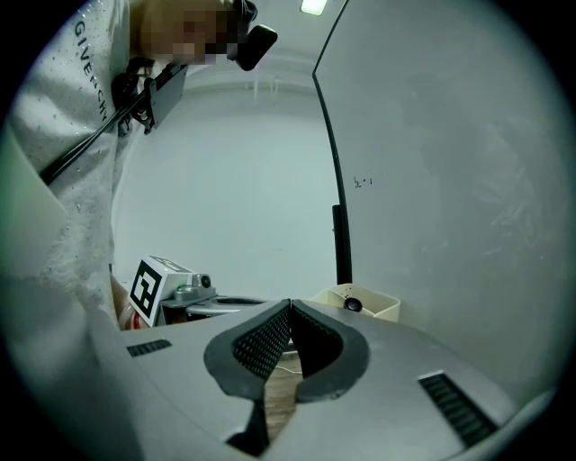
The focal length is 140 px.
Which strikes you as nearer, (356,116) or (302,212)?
(356,116)

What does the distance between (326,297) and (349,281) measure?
66 mm

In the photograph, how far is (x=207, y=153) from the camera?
0.68 m

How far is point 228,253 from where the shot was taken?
70.3cm

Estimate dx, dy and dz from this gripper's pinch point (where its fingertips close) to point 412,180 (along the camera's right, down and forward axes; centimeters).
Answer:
(16.3, -11.6, 2.7)

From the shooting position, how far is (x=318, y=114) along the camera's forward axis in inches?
33.17

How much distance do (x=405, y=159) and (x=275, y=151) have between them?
2.561ft

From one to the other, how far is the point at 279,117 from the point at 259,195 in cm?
59.3

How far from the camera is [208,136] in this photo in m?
0.68

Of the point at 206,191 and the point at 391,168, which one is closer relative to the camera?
the point at 391,168

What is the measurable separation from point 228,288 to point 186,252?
12.30 inches

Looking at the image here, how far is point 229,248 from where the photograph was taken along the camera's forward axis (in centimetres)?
70.5

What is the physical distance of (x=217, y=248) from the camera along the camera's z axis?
2.262 feet

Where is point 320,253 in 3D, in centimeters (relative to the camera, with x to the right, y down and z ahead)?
(18.5, 14.7, 81.5)

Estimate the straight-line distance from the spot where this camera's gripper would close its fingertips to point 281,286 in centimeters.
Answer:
71.5

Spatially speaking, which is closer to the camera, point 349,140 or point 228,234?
point 349,140

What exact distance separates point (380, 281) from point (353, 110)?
0.35 meters

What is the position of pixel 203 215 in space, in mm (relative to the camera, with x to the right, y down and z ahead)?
(-482, -77, 673)

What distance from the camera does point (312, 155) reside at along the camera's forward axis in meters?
0.82

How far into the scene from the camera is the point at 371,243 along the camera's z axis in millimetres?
213

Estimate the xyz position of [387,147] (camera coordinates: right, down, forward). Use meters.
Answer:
(0.150, -0.128, 0.165)

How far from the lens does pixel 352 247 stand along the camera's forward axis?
264 mm

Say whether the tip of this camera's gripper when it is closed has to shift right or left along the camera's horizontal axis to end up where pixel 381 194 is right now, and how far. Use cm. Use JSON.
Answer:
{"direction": "right", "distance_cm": 15.1}

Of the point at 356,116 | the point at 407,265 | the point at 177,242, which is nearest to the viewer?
the point at 407,265

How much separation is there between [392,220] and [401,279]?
0.09m

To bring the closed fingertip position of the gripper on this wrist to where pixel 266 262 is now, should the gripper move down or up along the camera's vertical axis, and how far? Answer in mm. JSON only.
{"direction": "down", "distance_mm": 133}

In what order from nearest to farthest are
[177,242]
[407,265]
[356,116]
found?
[407,265] → [356,116] → [177,242]
